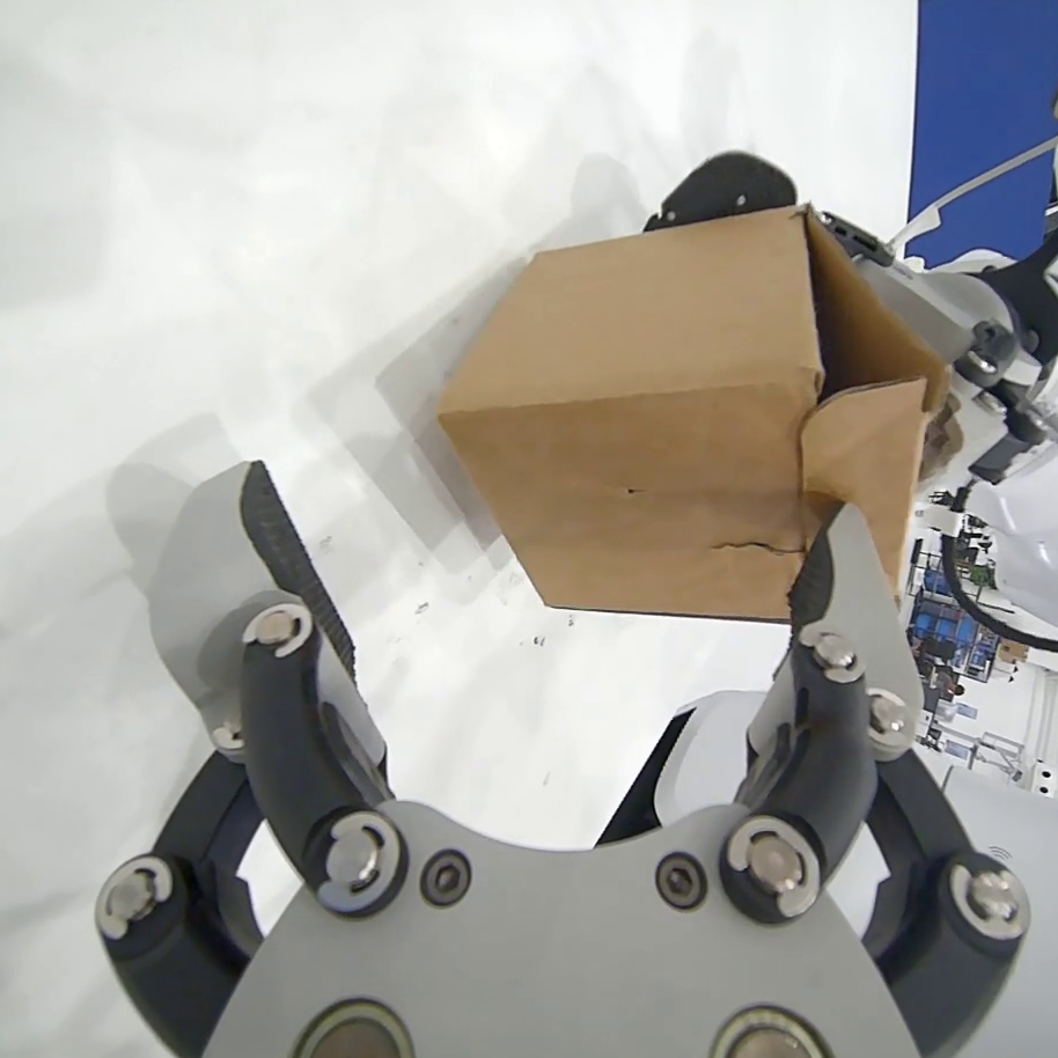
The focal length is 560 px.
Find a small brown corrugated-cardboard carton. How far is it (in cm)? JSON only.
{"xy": [660, 413], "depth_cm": 11.4}
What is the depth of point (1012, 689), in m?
6.469
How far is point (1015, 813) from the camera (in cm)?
36.8
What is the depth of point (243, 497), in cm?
9.3
